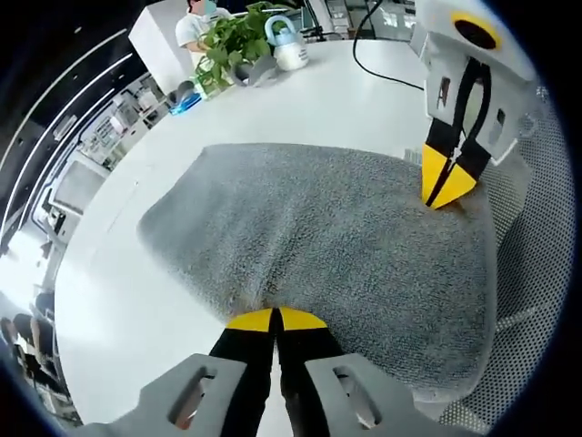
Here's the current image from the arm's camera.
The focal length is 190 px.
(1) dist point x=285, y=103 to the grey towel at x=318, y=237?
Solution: Roughly 11.8 inches.
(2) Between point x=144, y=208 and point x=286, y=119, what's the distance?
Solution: About 11.2 inches, straight-line.
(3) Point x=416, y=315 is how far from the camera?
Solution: Around 3.3 inches.
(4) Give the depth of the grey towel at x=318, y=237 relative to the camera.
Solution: It's 5.2 inches away.
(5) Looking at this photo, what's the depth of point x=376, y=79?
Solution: I'd say 11.8 inches.
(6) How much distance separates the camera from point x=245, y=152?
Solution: Point x=245, y=152 sits about 8.5 inches away.
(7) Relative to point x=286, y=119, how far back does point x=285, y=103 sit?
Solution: Close to 1.8 inches.
